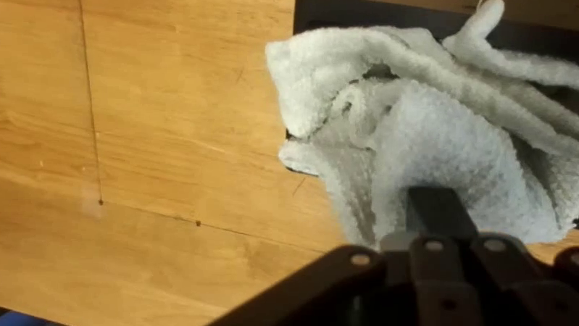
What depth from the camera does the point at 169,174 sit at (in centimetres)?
42.6

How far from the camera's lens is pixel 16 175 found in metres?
0.475

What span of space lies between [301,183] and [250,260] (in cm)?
8.8

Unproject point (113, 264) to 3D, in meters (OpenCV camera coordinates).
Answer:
(-0.153, 0.088, 0.484)

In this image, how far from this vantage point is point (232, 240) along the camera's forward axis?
435mm

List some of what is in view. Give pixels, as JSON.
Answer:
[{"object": "box", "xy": [474, 3]}]

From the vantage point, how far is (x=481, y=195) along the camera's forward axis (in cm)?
16.0

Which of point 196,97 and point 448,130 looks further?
point 196,97

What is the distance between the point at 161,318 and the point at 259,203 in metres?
0.164

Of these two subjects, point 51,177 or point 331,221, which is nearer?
point 331,221

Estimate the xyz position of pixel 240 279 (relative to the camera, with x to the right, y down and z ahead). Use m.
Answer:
(-0.039, 0.096, 0.449)

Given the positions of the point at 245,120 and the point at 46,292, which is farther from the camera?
the point at 46,292

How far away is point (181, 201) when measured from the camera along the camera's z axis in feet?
1.422

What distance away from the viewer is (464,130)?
155 mm

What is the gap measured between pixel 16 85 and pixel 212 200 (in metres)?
0.178

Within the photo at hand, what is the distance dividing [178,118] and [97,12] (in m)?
0.092

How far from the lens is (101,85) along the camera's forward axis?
41.1 cm

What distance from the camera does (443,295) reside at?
0.321 feet
